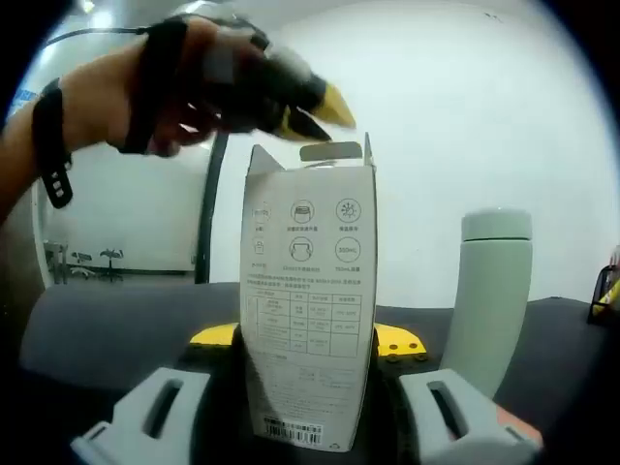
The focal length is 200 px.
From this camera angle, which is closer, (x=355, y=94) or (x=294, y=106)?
(x=294, y=106)

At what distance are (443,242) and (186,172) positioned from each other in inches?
39.09

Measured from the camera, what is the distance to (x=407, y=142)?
52.5 cm

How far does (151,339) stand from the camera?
0.181 m

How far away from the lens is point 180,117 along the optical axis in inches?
4.59

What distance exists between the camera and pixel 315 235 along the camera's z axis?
87mm

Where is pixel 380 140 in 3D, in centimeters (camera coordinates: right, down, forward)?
(22.3, -28.2, 56.6)

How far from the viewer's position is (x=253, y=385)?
0.085 metres

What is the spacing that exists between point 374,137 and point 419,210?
0.272 m

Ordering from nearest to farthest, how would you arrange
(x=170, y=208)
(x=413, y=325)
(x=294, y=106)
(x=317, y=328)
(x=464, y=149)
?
(x=317, y=328) < (x=294, y=106) < (x=413, y=325) < (x=464, y=149) < (x=170, y=208)

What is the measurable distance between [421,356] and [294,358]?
5.7cm

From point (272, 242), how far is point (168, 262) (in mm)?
855

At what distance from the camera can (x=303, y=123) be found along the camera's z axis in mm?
152

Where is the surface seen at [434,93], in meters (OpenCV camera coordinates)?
(0.434, -0.475, 0.484)

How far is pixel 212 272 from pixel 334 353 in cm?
90.0

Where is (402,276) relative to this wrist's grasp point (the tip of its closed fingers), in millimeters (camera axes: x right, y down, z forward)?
(240, 65, 369)

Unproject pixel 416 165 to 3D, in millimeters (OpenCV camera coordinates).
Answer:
(310, -191, 509)

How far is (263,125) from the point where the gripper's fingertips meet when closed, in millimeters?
152

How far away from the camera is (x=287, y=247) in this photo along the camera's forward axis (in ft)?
0.292

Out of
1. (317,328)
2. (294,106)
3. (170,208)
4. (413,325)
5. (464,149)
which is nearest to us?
(317,328)

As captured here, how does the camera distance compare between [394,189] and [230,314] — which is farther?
[394,189]

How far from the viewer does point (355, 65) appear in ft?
2.079

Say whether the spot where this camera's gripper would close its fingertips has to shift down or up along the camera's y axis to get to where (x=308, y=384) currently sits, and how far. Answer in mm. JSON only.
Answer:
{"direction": "down", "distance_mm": 18}

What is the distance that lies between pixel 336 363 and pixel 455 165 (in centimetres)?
60.5

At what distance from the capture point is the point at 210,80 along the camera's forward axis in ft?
0.301

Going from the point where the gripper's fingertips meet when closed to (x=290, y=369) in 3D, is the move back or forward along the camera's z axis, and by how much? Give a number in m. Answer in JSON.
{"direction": "back", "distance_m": 0.046}

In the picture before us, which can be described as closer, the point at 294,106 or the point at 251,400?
the point at 251,400
